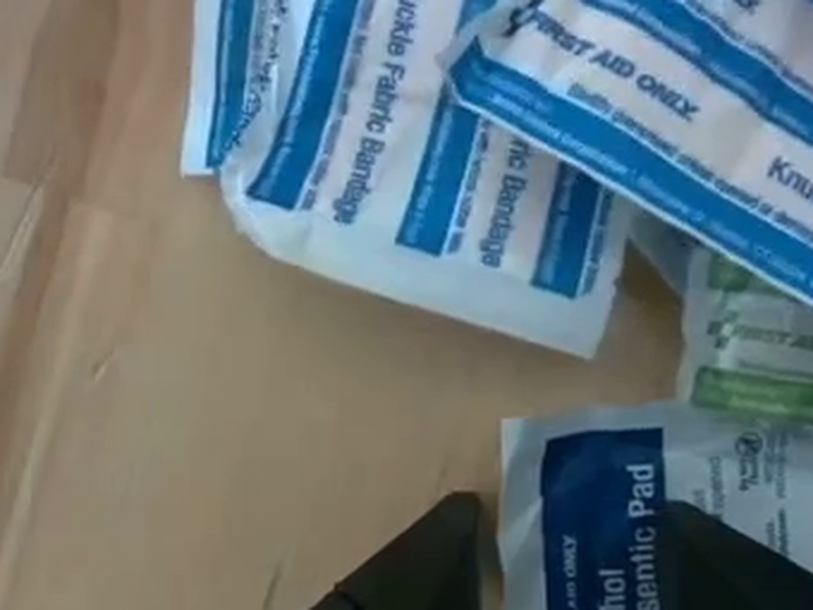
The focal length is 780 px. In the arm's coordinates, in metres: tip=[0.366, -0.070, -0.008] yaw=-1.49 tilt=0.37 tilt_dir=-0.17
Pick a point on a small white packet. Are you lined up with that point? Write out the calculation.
Small white packet: pixel (598, 462)
Where the gripper would land: (568, 533)
Gap right in the image ≈ 0.004 m
Gap up in the image ≈ 0.010 m
Image right, in the arm's axes = (cos(yaw), sin(yaw)) = (cos(-1.49), sin(-1.49)) = (0.081, -0.997)
Image up, in the arm's axes = (-sin(yaw), cos(yaw)) = (0.997, 0.081)
Move = gap right × image right + gap up × image up = 0.004 × (0.081, -0.997) + 0.010 × (0.997, 0.081) = (0.010, -0.003) m
Goal = tip + move = (0.366, -0.070) + (0.010, -0.003) = (0.376, -0.073) m
Length of the move = √(0.010² + (-0.003)²) = 0.010 m
Lined up (within 0.02 m)? 0.010 < 0.02, so yes
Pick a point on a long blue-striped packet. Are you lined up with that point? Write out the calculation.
Long blue-striped packet: pixel (699, 77)
Where the gripper would land: (568, 533)
Gap right in the image ≈ 0.013 m
Gap up in the image ≈ 0.057 m
Image right, in the arm's axes = (cos(yaw), sin(yaw)) = (cos(-1.49), sin(-1.49)) = (0.081, -0.997)
Image up, in the arm's axes = (-sin(yaw), cos(yaw)) = (0.997, 0.081)
Move = gap right × image right + gap up × image up = 0.013 × (0.081, -0.997) + 0.057 × (0.997, 0.081) = (0.058, -0.008) m
Goal = tip + move = (0.366, -0.070) + (0.058, -0.008) = (0.424, -0.078) m
Length of the move = √(0.058² + (-0.008)²) = 0.059 m
Lined up (within 0.02 m)? 0.059 ≥ 0.02, so no
